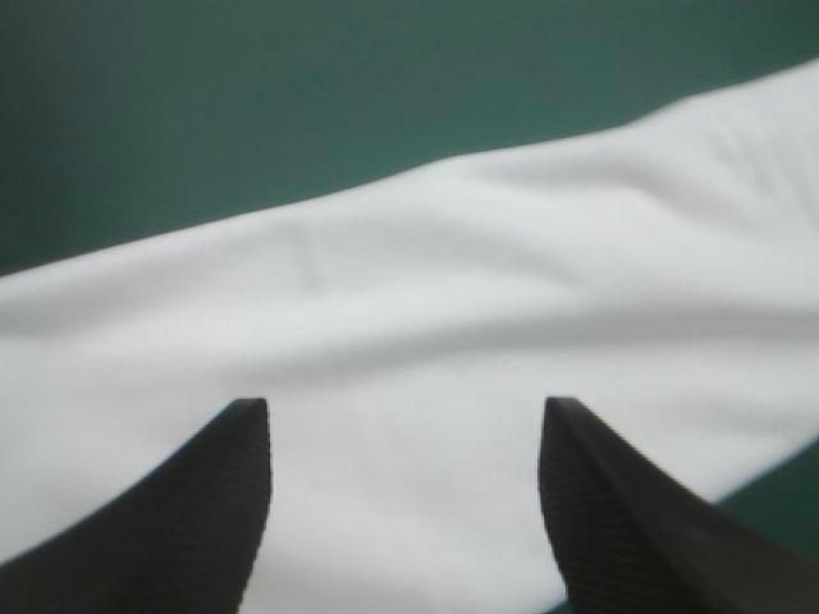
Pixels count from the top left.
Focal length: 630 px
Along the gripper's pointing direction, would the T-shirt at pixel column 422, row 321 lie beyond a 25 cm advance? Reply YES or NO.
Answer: NO
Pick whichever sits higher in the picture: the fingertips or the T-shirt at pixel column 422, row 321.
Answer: the T-shirt at pixel column 422, row 321
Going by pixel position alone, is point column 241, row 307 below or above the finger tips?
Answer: above
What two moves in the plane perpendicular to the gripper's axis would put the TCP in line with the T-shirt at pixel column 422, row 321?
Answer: right by 0.7 cm and down by 3.3 cm
